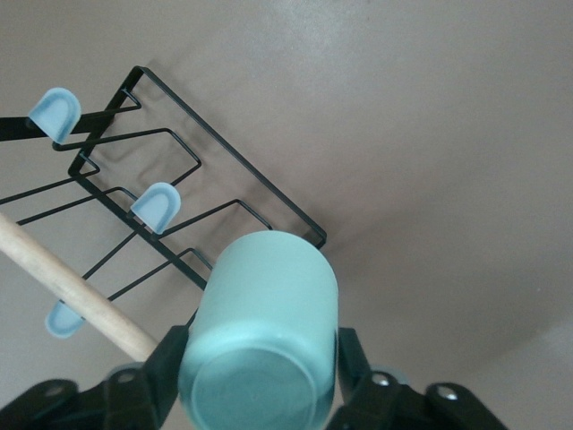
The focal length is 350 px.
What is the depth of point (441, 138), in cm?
28.8
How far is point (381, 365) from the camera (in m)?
0.364
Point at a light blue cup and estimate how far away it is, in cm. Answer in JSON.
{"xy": [257, 369], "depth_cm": 11.9}
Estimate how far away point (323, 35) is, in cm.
27.7
